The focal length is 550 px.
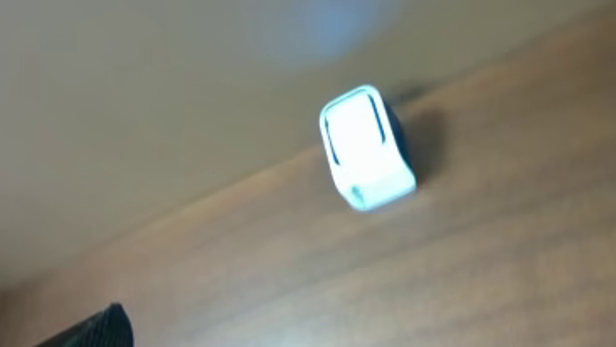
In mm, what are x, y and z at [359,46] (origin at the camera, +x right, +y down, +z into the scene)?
(66, -161, 682)

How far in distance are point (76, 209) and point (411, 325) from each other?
624 millimetres

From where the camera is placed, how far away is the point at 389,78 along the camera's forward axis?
2.363 feet

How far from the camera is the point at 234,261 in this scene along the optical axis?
79.0 cm

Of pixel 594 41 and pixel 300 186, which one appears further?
pixel 300 186

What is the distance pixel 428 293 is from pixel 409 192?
13.5 centimetres

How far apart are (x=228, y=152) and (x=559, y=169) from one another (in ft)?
1.58

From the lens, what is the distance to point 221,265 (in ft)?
2.64

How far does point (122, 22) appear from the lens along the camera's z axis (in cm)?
66.8

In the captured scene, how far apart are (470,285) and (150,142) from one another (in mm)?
505

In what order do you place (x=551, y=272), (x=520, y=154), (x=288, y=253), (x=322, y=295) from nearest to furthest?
(x=551, y=272) → (x=520, y=154) → (x=322, y=295) → (x=288, y=253)

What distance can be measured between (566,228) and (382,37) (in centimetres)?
32.0

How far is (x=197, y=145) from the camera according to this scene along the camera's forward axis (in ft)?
2.73

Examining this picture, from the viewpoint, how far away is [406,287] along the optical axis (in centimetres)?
59.0

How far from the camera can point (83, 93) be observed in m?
0.76

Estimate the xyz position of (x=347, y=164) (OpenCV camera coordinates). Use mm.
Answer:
(49, -11, 656)

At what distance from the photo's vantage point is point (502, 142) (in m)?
0.61

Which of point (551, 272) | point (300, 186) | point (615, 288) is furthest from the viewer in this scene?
point (300, 186)

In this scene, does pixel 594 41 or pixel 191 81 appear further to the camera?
pixel 191 81

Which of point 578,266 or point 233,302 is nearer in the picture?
point 578,266

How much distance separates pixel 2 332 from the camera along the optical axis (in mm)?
1073

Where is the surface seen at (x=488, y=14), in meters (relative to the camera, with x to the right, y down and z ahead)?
(0.221, -0.195, 0.636)

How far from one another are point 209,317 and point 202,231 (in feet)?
0.51
